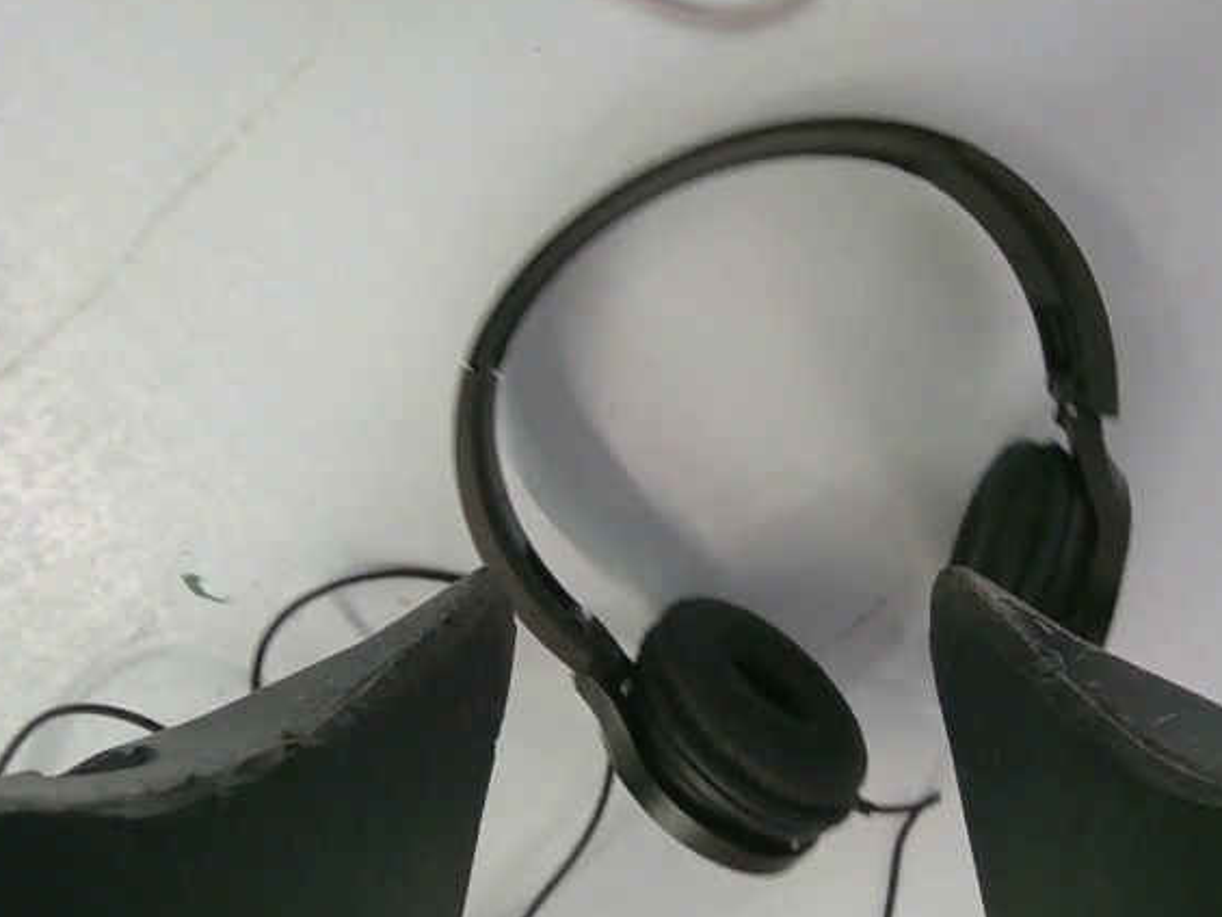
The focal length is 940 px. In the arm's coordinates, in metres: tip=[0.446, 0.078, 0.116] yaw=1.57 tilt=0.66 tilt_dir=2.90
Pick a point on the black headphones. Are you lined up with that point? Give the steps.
Black headphones: at (729, 725)
Going straight down, the gripper lands at: (649, 440)
Error right in the picture ~ 0.012 m
Error up in the picture ~ -0.056 m
Picture right, in the arm's axes = (cos(yaw), sin(yaw)) = (cos(1.57), sin(1.57)) = (0.001, 1.000)
Picture up, in the arm's axes = (-sin(yaw), cos(yaw)) = (-1.000, 0.001)
Move = error right * picture right + error up * picture up = 0.012 * (0.001, 1.000) + (-0.056) * (-1.000, 0.001) = (0.056, 0.012) m
Target = tip + move = (0.446, 0.078) + (0.056, 0.012) = (0.502, 0.090) m
Length of the move = sqrt(0.056**2 + 0.012**2) = 0.057 m
Lined up (within 0.02 m)? 0.057 >= 0.02, so no
